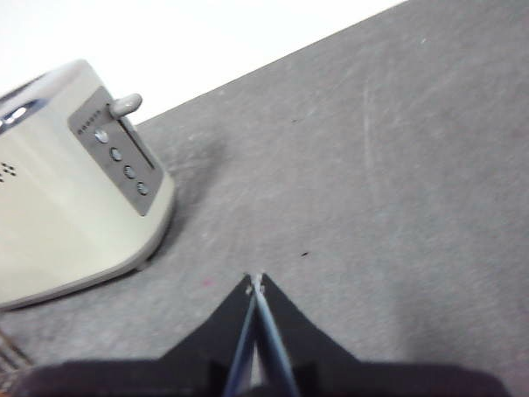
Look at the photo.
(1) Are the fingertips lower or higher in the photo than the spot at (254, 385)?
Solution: Higher
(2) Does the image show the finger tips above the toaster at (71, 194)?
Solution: No
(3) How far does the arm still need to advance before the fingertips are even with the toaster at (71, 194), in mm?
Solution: Approximately 211 millimetres
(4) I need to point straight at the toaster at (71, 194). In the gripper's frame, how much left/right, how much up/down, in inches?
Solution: Left: 6.1 inches, then down: 1.5 inches
